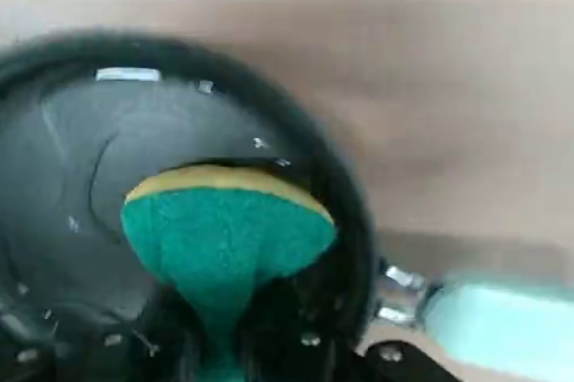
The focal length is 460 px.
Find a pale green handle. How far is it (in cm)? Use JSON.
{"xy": [551, 334], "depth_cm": 13.5}
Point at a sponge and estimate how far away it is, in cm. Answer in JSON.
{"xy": [214, 230], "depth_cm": 12.5}
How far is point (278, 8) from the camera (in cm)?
14.9
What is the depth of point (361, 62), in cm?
15.3
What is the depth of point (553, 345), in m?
0.136
